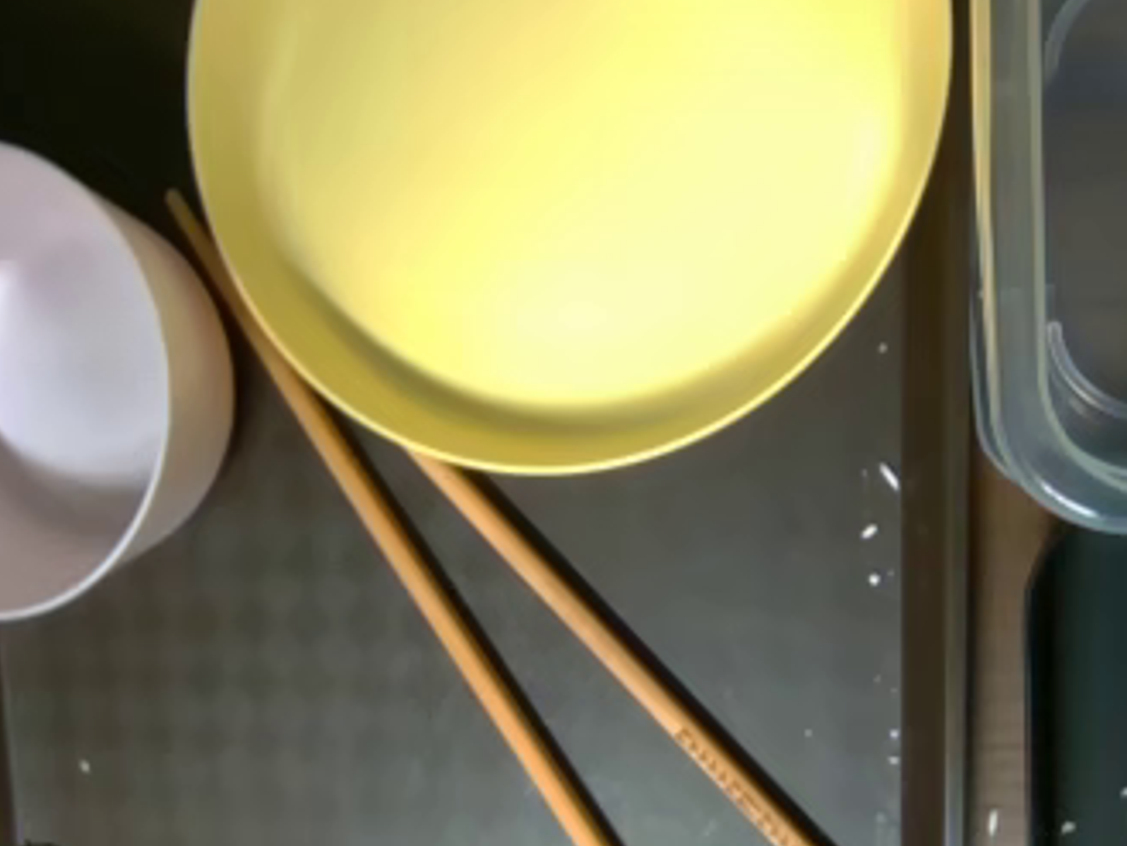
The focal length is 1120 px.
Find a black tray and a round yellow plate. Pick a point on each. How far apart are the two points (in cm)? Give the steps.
Black tray: pixel (296, 792), depth: about 32.2 cm
Round yellow plate: pixel (563, 138), depth: about 27.6 cm
Difference across the image: about 19.1 cm
Depth difference = 32.2 - 27.6 = 4.6 cm
Distance = sqrt(difference across the image^2 + depth difference^2) = sqrt(19.1^2 + 4.6^2) = 19.6 cm
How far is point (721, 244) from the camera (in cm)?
26.9
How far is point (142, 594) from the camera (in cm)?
32.8
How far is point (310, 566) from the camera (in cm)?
31.2
